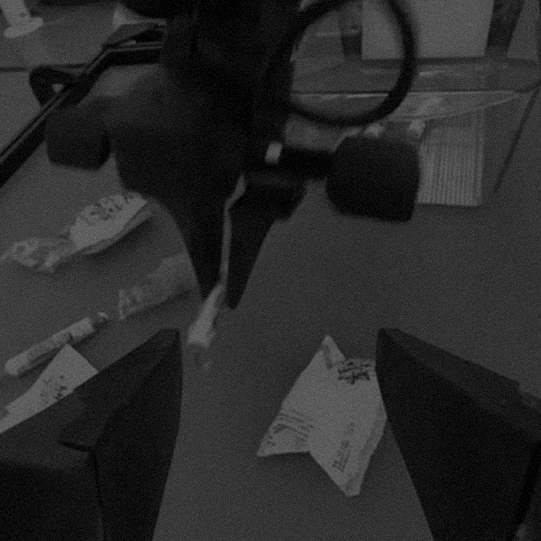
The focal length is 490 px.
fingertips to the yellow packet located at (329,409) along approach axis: 11 cm
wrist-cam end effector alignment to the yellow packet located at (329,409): Right: 4 cm, down: 9 cm
